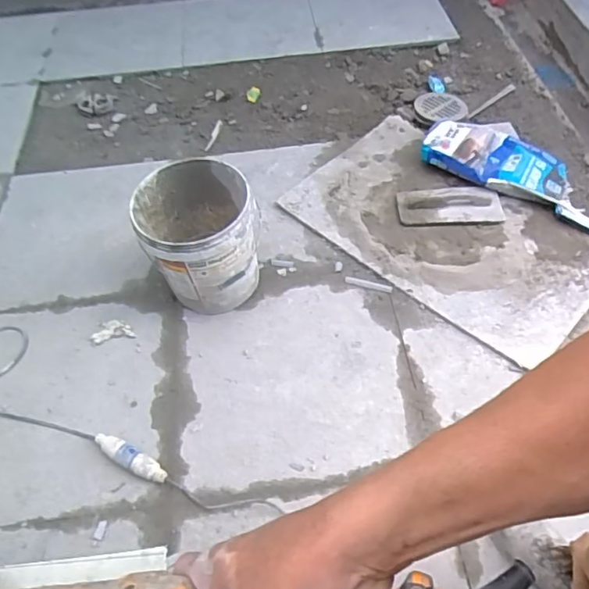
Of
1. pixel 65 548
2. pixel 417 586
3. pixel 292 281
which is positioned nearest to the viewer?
pixel 417 586

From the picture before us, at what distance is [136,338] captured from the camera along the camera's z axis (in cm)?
138.2

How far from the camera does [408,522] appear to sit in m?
0.255

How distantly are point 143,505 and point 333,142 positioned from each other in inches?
50.47

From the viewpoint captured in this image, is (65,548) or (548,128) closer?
(65,548)

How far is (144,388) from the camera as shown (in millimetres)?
1305

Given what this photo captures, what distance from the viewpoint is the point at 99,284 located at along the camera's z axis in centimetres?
150.1

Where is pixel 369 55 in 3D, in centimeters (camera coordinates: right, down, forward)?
(30.2, -96.1, 213.2)

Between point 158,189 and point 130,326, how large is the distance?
1.196ft

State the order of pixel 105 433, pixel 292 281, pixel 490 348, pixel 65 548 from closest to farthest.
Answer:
pixel 65 548 < pixel 105 433 < pixel 490 348 < pixel 292 281

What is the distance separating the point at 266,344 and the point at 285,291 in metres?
0.172

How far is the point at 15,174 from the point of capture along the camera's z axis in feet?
5.746

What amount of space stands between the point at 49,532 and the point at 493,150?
5.209ft

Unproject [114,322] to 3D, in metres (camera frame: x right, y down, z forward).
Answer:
(-0.477, 0.074, 1.409)

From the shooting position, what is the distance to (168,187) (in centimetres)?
135.6

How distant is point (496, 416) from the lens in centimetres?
26.9

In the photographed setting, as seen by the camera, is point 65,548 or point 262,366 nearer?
point 65,548

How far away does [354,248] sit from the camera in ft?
4.998

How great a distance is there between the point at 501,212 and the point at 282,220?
65.5 centimetres

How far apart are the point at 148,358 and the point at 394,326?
641 mm

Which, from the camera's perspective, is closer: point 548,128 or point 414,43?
point 548,128

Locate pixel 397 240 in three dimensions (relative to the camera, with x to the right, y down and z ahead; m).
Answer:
(0.299, -0.156, 1.546)

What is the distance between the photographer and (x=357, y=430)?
1.235 metres
